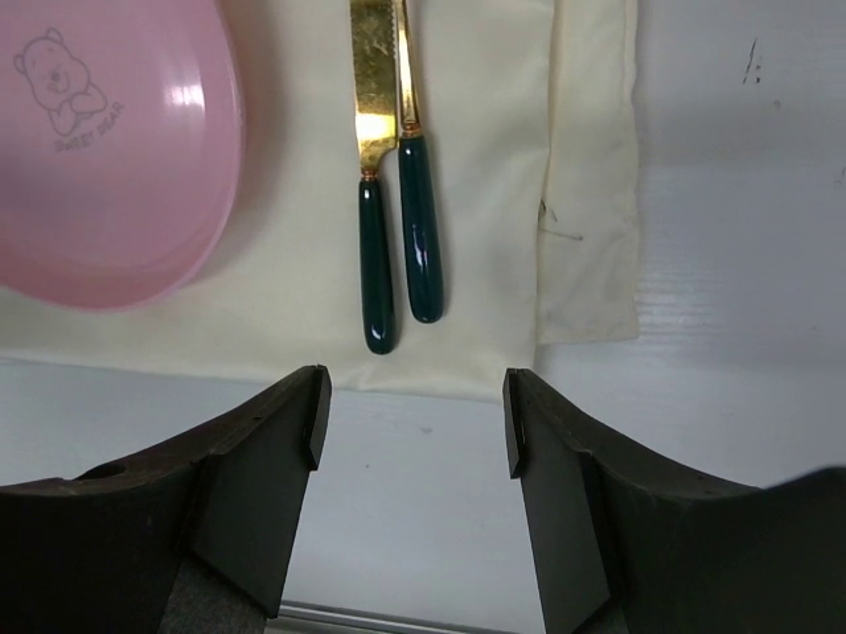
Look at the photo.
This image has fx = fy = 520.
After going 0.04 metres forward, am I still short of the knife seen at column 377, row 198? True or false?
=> true
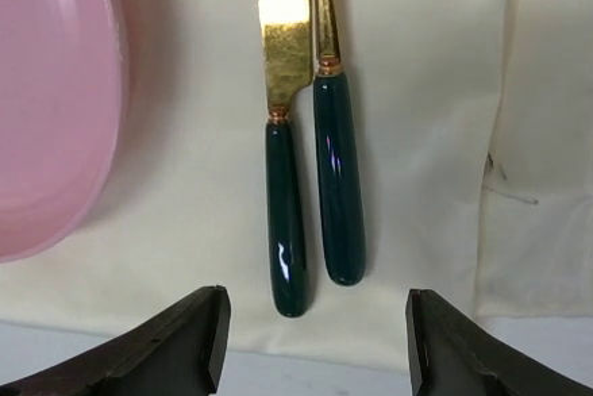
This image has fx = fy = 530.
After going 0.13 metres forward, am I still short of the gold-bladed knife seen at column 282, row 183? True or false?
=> false
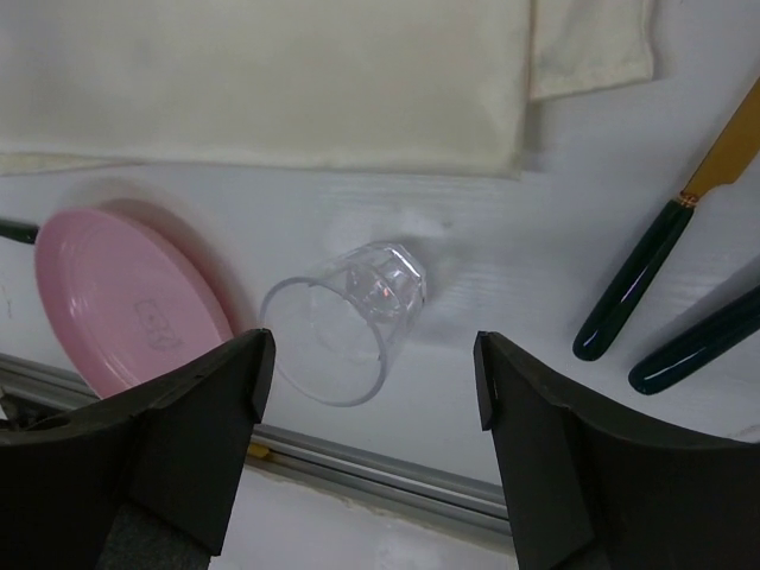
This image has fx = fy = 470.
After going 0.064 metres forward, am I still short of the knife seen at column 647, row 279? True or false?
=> false
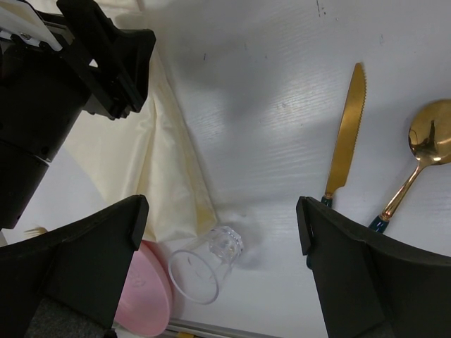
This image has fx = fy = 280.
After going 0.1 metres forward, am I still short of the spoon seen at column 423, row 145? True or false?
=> false
